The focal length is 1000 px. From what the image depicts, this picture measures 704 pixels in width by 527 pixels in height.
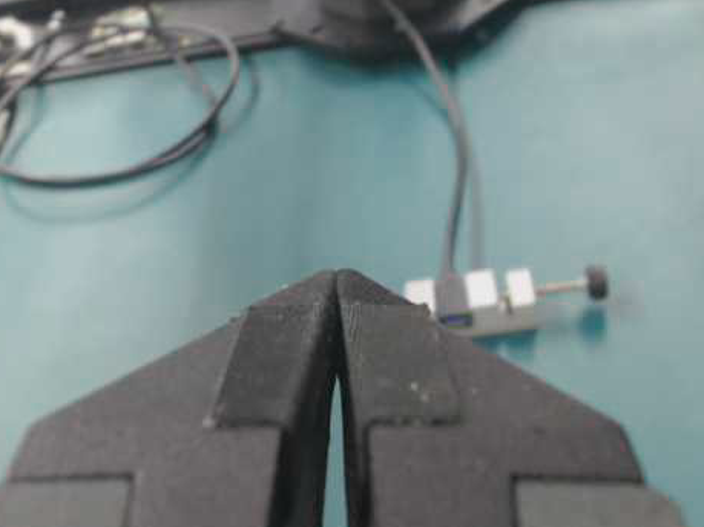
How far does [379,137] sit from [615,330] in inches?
10.14

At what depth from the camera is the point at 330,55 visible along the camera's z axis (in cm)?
82.7

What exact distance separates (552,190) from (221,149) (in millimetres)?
243

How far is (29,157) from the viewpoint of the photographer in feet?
2.456

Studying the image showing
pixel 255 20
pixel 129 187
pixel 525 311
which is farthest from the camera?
pixel 255 20

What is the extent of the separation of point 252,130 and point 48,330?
23.7cm

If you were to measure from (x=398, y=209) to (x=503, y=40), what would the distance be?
24.6 cm

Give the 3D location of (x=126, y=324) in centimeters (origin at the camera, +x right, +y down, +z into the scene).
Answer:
(-12.9, 3.5, 57.0)

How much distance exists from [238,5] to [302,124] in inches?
10.32

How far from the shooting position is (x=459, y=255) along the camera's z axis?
582 mm

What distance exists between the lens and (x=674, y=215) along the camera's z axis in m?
0.588

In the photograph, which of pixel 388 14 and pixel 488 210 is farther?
pixel 388 14

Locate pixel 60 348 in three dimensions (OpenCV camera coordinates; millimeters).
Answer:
(-164, 48, 560)

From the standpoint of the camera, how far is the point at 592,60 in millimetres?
758

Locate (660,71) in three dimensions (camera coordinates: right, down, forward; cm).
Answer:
(22.5, -14.0, 73.3)

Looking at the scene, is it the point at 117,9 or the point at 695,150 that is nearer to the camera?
the point at 695,150

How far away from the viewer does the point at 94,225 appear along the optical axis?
0.660m

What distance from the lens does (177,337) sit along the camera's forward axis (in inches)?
21.80

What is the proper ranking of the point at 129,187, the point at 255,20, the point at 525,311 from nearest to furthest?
1. the point at 525,311
2. the point at 129,187
3. the point at 255,20

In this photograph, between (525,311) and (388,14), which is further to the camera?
(388,14)

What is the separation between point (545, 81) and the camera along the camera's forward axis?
740mm

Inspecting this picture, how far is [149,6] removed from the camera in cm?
92.9

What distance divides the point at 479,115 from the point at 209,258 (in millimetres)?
227
